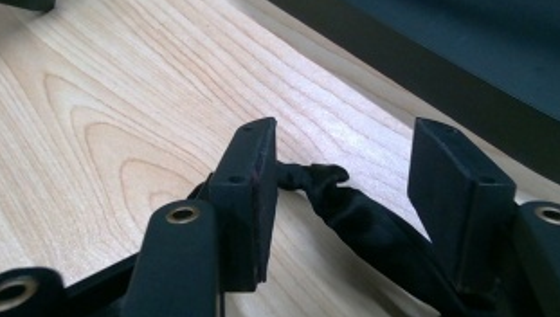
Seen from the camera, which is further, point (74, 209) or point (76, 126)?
point (76, 126)

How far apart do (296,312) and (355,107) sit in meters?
0.083

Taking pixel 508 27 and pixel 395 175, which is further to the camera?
pixel 508 27

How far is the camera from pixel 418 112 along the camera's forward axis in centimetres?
15.6

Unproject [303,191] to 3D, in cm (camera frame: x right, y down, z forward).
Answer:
(0.9, 1.2, 14.3)

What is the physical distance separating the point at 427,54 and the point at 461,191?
0.257 feet

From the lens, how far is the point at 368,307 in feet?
0.411

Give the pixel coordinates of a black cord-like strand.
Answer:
(355, 218)

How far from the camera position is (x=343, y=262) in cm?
13.3

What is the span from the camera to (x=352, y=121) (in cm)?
15.9

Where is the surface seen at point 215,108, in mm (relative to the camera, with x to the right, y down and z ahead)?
(-28, -22, 174)

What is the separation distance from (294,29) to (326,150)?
7.1cm

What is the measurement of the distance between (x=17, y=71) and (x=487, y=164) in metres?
0.222

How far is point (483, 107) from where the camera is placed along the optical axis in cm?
13.2

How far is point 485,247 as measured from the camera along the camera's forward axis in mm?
74

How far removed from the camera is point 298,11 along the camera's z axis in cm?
18.6

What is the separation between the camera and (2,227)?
0.161 meters

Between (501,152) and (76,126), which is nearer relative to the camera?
(501,152)
